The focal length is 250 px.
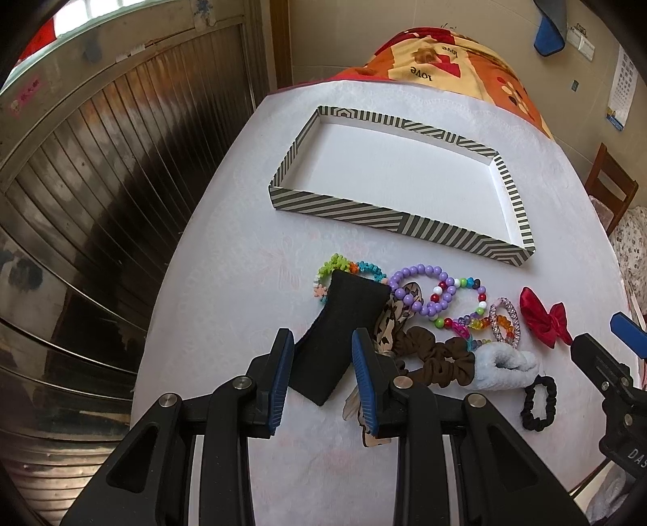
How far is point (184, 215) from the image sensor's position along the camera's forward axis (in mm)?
407

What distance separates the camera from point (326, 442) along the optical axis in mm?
169

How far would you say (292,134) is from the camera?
360mm

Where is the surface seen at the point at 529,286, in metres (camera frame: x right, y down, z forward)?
(0.265, 0.020, 0.239)

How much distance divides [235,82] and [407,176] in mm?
474

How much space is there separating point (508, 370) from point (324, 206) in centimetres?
24.0

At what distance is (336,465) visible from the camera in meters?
0.159

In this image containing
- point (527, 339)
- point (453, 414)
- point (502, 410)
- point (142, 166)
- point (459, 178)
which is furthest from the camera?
point (459, 178)

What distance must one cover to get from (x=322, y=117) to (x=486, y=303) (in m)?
0.378

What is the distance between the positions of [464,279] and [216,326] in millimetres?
252

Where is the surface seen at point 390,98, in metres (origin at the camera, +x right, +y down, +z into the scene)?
(0.127, -0.329, 0.378)

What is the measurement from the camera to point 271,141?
350 mm

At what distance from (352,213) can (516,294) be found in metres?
0.223

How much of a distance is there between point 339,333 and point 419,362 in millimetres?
84

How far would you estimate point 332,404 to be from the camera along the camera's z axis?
0.185m

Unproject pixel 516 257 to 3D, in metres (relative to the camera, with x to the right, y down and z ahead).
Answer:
(0.237, -0.016, 0.239)

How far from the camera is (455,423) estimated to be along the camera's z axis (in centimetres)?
6.1

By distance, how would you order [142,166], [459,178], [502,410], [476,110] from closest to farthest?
[502,410]
[142,166]
[459,178]
[476,110]

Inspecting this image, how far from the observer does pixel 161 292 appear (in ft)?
0.746

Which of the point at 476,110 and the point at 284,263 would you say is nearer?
the point at 284,263

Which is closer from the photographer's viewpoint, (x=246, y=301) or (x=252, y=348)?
(x=252, y=348)

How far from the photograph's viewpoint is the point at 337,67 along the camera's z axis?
60.9 centimetres

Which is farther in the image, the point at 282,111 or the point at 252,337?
the point at 282,111
